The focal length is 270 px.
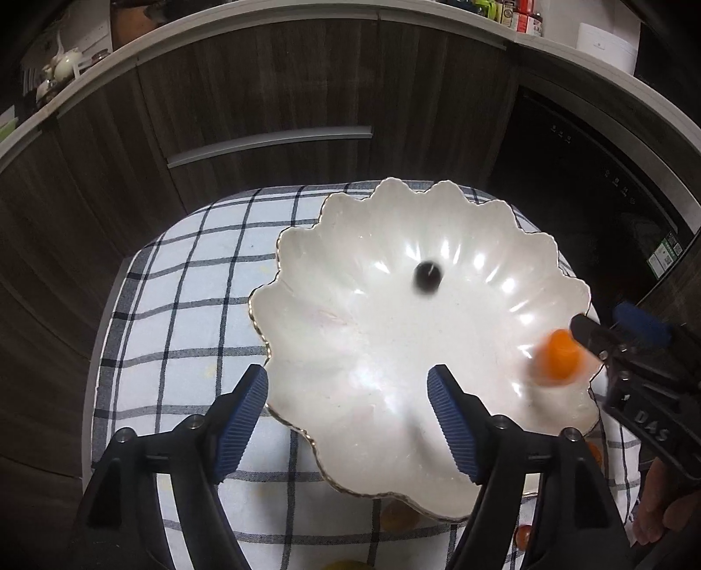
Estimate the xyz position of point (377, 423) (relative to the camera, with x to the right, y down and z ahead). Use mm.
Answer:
(21, 90, 179)

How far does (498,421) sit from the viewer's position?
6.9 centimetres

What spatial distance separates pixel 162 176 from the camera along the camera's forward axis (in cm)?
59.2

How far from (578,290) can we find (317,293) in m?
0.24

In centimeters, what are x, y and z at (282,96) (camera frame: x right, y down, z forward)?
(-15.9, -49.2, 50.0)

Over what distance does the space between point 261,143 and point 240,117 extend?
3.83 inches

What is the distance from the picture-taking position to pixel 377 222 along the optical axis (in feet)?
0.82

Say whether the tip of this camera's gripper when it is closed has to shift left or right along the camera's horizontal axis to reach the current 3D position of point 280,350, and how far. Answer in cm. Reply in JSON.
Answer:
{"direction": "left", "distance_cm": 4.4}

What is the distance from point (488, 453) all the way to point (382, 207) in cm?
23.0

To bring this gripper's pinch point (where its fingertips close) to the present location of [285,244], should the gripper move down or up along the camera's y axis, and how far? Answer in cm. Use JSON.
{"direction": "up", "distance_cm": 7.7}

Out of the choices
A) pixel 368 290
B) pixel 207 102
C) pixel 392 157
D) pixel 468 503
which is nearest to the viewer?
pixel 468 503

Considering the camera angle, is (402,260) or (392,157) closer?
(402,260)

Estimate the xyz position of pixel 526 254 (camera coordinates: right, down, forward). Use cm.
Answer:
(18.1, -4.6, 22.5)

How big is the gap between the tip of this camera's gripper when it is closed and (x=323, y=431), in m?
0.05

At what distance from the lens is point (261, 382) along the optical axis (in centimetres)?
10.3

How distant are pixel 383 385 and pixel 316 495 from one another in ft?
0.33

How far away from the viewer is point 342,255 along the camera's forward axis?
0.24 meters

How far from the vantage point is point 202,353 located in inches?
8.32

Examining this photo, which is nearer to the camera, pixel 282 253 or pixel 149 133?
pixel 282 253

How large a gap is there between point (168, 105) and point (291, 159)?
1.280 ft

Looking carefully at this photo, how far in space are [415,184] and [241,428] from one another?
373 millimetres

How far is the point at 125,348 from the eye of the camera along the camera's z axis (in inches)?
7.96

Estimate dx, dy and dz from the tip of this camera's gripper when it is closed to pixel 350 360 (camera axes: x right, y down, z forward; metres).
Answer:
(0.003, 0.014, 0.079)

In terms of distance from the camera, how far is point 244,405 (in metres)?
0.08

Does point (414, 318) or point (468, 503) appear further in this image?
point (414, 318)

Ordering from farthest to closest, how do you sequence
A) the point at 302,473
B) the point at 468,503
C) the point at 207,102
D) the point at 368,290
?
the point at 207,102 > the point at 368,290 > the point at 302,473 > the point at 468,503

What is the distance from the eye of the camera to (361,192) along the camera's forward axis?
34.0 cm
